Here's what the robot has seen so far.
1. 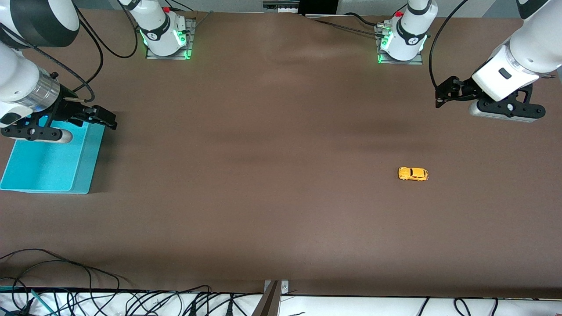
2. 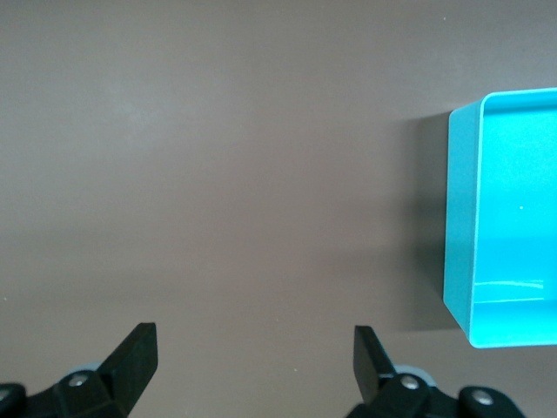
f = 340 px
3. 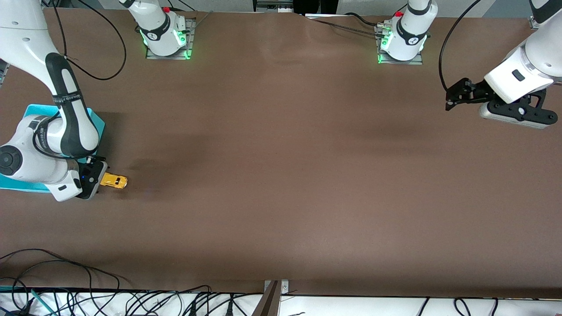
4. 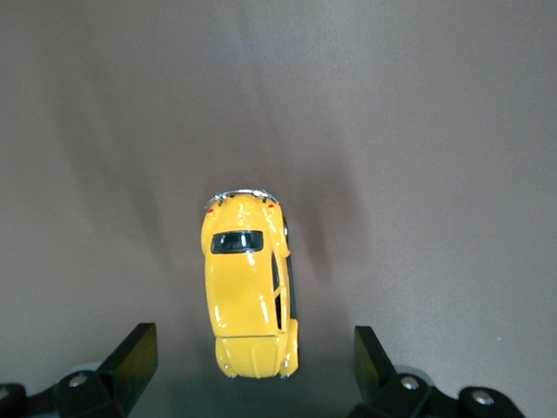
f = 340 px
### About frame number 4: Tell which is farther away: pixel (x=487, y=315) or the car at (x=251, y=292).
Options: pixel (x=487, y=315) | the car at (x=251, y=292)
pixel (x=487, y=315)

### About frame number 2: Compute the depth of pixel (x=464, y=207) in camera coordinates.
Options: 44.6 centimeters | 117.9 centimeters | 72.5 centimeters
44.6 centimeters

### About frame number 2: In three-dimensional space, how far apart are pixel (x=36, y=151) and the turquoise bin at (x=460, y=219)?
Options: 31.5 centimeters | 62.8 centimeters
62.8 centimeters

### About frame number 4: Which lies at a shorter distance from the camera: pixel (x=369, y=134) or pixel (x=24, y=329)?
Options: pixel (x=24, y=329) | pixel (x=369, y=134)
pixel (x=369, y=134)

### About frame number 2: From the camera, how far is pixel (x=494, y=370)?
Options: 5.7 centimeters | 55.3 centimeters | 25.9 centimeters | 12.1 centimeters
55.3 centimeters

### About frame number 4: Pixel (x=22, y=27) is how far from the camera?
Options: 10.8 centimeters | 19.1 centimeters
19.1 centimeters

